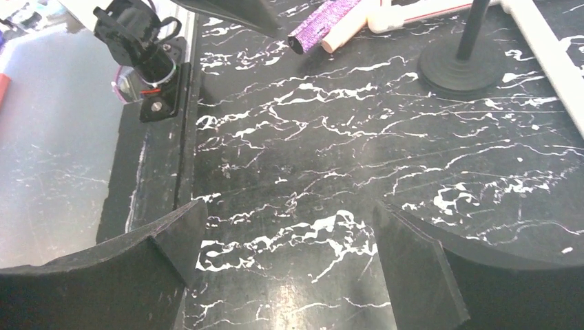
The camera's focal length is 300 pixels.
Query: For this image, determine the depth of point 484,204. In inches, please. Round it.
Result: That's 13 inches.
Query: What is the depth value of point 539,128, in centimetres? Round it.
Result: I'd estimate 35 centimetres.
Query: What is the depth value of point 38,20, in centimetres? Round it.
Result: Depth: 79 centimetres.
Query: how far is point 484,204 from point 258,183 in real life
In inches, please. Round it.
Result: About 11 inches, straight-line.
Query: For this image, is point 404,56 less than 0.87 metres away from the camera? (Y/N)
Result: Y.
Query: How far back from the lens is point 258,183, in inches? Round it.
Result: Somewhere near 16 inches.
